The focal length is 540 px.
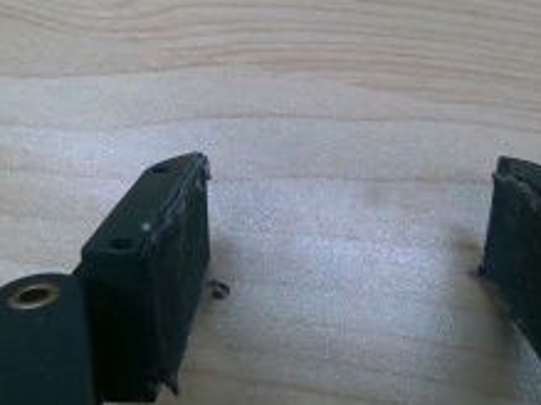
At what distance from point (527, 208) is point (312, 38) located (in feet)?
0.25

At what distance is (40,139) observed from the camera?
4.90 inches

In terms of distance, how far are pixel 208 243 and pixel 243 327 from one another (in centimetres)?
1.8

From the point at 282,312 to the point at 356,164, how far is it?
0.120 ft

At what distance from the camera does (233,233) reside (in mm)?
112

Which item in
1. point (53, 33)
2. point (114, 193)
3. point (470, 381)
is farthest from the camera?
point (53, 33)

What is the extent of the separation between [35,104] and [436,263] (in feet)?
0.32

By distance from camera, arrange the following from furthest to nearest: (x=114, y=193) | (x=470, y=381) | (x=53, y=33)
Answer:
(x=53, y=33), (x=114, y=193), (x=470, y=381)

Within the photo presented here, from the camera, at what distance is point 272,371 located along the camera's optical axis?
0.10 m

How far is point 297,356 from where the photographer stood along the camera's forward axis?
0.329 ft

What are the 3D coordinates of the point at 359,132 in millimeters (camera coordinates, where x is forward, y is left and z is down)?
(121, -20, -16)

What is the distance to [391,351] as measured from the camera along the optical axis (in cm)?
10.0

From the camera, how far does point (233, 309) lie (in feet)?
0.34

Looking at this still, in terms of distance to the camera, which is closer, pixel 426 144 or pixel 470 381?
pixel 470 381

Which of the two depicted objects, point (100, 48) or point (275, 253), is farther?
point (100, 48)

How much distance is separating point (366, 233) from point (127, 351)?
0.06 m

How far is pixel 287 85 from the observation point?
0.421 feet

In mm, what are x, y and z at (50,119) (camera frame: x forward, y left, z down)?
(127, 51, -19)

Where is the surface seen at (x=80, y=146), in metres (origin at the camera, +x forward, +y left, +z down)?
(0.123, 0.042, -0.013)

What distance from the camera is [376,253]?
108 millimetres

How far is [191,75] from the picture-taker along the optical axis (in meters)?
0.13

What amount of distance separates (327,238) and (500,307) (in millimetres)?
36

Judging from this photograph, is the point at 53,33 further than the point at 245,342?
Yes
